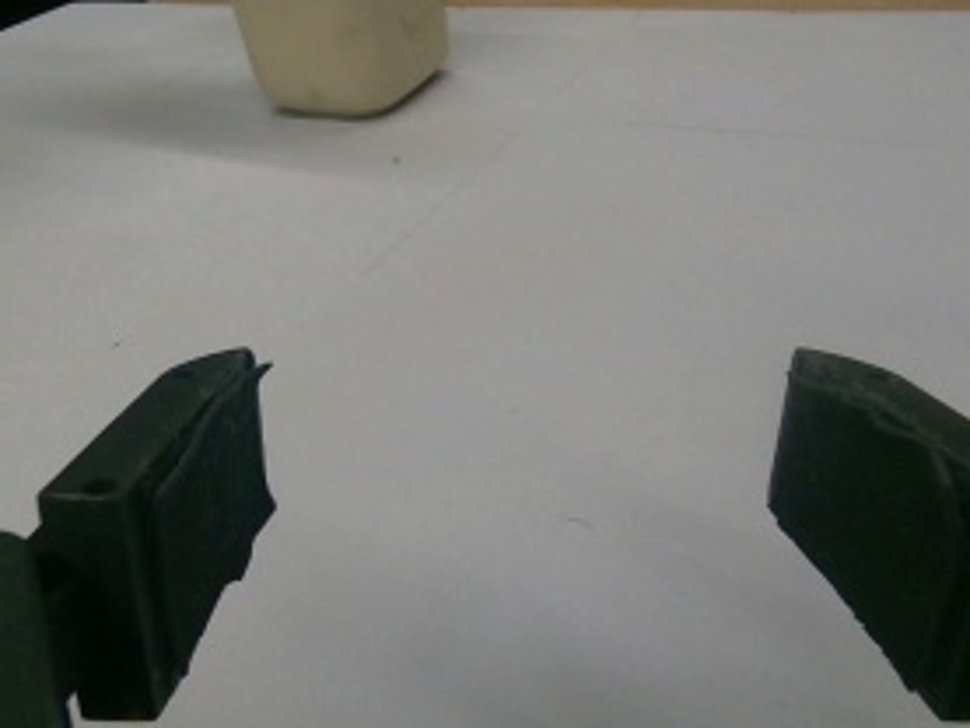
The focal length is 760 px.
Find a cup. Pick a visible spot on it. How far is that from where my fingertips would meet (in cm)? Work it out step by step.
Where the fingertips would meet: pixel (516, 436), depth ≈ 11.2 cm
Cup: pixel (341, 29), depth ≈ 32.4 cm
Forward = object depth - fingertip depth = 32.4 - 11.2 = 21.2 cm
Right of the fingertips ≈ -5.8 cm
Down from the fingertips ≈ -15.8 cm
Straight-line distance = √(forward² + right² + down²) = √(21.2² + (-5.8)² + (-15.8)²) = 27.1 cm
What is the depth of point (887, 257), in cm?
21.9
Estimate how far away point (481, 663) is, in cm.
14.4
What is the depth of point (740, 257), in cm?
23.0
